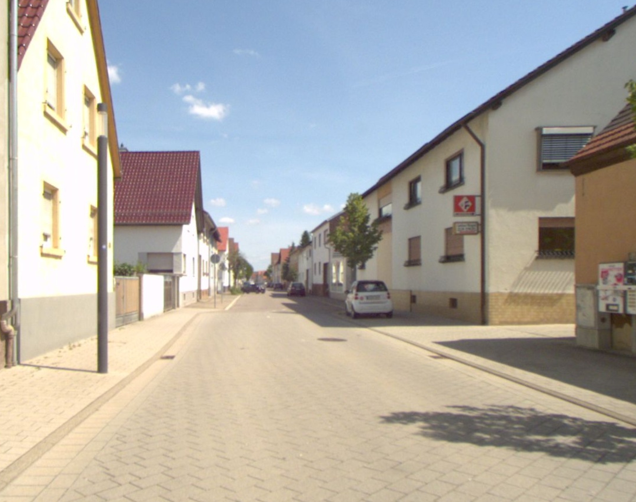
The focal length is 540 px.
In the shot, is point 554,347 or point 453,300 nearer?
point 554,347

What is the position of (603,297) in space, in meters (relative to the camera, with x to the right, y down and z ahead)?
(5.70, 1.03, 12.30)

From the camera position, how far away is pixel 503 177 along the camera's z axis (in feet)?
61.5

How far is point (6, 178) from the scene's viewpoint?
7925mm

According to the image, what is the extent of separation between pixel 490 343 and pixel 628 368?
3770 mm

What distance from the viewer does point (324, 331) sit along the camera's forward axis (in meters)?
16.7

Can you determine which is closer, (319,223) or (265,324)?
(265,324)

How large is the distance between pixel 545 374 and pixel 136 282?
13774 millimetres

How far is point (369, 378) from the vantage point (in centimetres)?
901

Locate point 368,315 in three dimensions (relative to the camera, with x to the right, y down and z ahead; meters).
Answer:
(1.86, 2.78, 23.03)

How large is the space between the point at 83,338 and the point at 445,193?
15.4m

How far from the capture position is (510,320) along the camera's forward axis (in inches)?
728

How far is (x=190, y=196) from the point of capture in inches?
1245

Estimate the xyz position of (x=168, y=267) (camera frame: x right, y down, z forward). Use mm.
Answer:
(-8913, 957, 30309)

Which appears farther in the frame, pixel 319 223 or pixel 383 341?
pixel 319 223

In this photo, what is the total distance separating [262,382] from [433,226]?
16.7 m

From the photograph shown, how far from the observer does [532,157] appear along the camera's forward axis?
18819 mm

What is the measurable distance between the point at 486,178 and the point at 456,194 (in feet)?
8.25

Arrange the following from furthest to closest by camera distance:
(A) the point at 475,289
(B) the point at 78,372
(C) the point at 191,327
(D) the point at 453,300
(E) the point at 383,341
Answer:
(D) the point at 453,300, (A) the point at 475,289, (C) the point at 191,327, (E) the point at 383,341, (B) the point at 78,372

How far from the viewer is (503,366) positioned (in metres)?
10.7

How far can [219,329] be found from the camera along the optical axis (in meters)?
18.4

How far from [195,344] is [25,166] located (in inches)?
256

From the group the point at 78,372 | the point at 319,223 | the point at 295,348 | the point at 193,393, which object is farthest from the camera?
the point at 319,223
